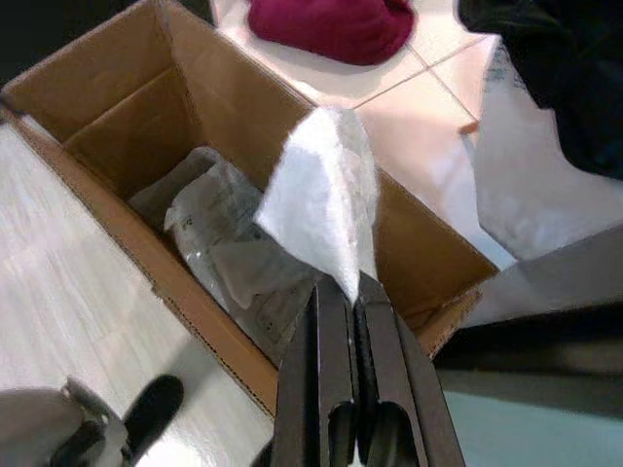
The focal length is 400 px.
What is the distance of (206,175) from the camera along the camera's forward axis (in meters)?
0.558

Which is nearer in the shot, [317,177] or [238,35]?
[317,177]

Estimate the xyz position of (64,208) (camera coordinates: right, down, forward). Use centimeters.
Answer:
(-46.5, -3.7, 74.2)

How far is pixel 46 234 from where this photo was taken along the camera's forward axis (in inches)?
28.48

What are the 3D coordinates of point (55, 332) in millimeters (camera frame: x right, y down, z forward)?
(-435, 177, 669)

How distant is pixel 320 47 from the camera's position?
863 millimetres

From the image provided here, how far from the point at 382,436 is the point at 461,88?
36.95 inches

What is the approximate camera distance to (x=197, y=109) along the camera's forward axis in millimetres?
534

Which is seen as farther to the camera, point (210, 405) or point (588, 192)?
point (210, 405)

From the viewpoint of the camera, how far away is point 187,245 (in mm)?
502

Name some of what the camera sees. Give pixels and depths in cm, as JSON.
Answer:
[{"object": "white scrap", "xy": [321, 199], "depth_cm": 9.4}]

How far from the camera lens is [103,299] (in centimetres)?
68.9

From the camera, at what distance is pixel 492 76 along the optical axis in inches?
20.86

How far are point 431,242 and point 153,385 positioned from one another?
1.756 ft

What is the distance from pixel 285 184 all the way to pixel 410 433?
0.203 feet

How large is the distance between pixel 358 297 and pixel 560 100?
0.375 meters

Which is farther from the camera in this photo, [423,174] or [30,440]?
[423,174]

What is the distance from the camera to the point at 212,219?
54.7 cm
